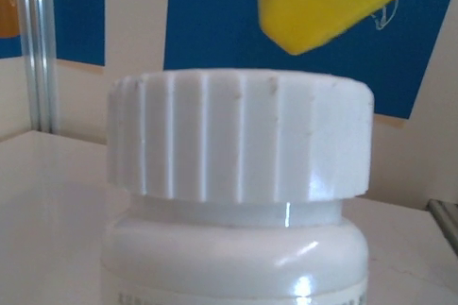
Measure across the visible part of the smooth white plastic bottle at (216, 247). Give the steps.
Real size ≈ 4.2 cm
Opposite edges: (103, 243), (367, 253)
Size in the image = √((367 - 103)² + (253 - 243)²) = 264 px
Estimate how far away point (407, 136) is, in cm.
59.9
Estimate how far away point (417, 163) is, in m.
0.611
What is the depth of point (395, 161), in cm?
61.8
